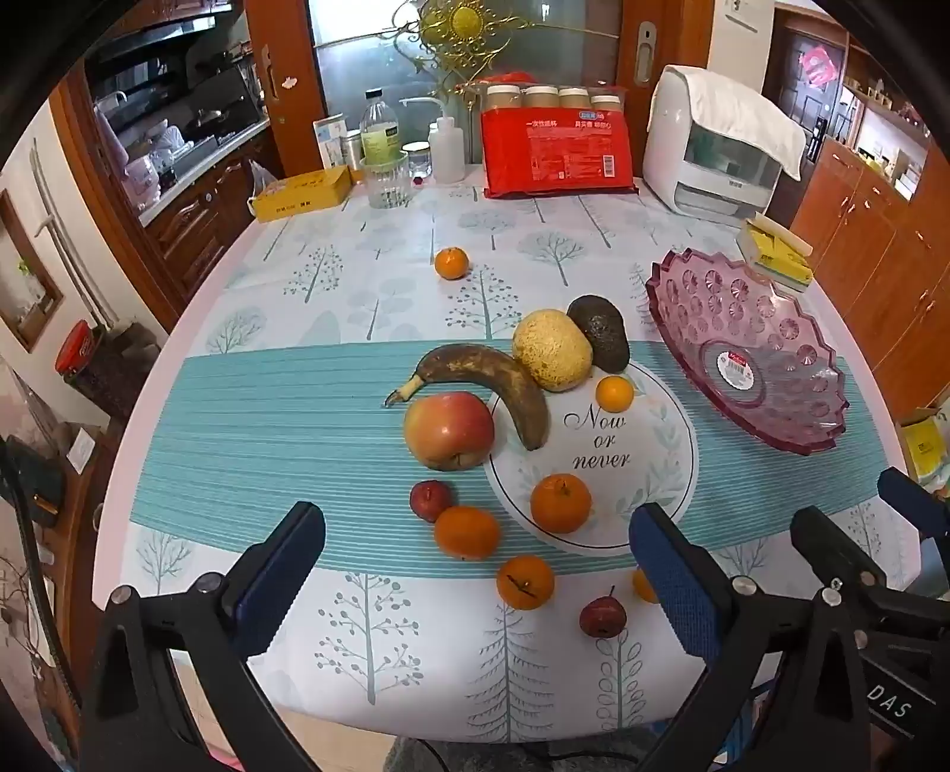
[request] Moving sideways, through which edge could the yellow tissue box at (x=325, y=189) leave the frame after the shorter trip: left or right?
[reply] left
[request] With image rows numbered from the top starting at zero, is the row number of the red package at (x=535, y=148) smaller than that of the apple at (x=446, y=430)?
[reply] yes
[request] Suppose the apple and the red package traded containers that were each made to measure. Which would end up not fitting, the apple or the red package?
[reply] the red package
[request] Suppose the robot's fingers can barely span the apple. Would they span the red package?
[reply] no
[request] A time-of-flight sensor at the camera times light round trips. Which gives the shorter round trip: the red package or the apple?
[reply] the apple
